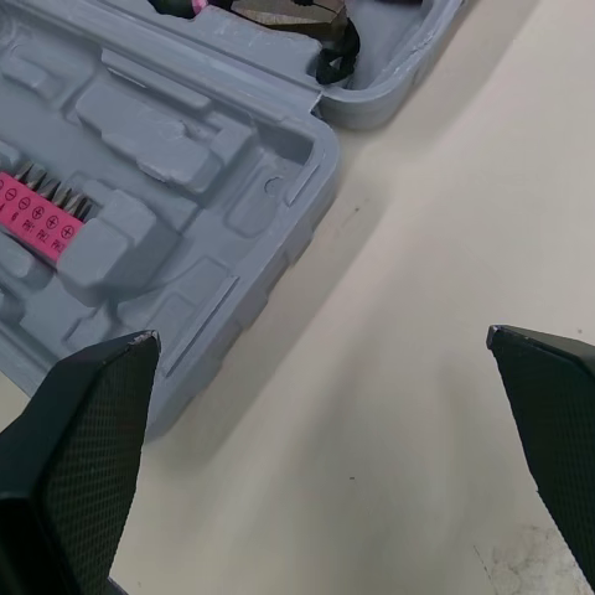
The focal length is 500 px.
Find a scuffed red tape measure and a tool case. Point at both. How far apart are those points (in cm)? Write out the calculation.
Scuffed red tape measure: pixel (25, 213), depth ≈ 17.2 cm
Tool case: pixel (191, 139), depth ≈ 17.0 cm
Difference in the image plane ≈ 6.4 cm
Depth difference = 17.2 − 17.0 = 0.2 cm
Total distance = √(difference in the image plane² + depth difference²) = √(6.4² + 0.2²) = 6.4 cm
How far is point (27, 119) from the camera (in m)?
0.195
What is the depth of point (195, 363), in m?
0.141
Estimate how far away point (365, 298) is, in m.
0.148
